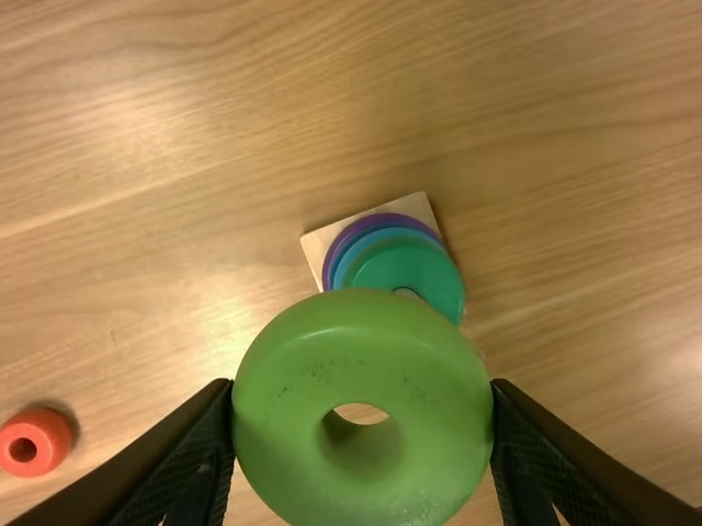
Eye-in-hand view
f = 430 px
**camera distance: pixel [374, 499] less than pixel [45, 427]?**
yes

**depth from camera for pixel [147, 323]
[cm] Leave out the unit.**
28.9

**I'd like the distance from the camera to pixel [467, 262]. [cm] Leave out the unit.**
29.3

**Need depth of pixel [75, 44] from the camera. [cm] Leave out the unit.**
26.6

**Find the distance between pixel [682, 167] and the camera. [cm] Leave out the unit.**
29.1

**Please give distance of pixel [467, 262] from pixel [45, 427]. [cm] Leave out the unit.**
29.8

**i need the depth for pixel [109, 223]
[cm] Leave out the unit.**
28.0

